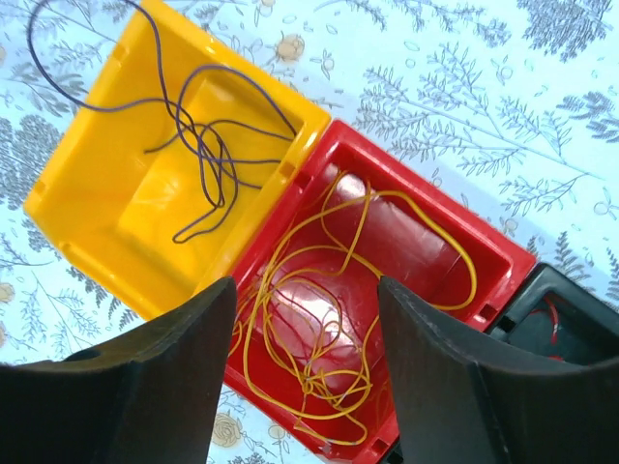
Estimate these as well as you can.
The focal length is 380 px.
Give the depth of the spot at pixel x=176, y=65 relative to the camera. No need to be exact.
roughly 22 cm
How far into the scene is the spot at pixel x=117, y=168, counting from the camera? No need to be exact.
roughly 25 cm
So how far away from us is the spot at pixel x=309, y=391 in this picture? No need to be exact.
roughly 25 cm
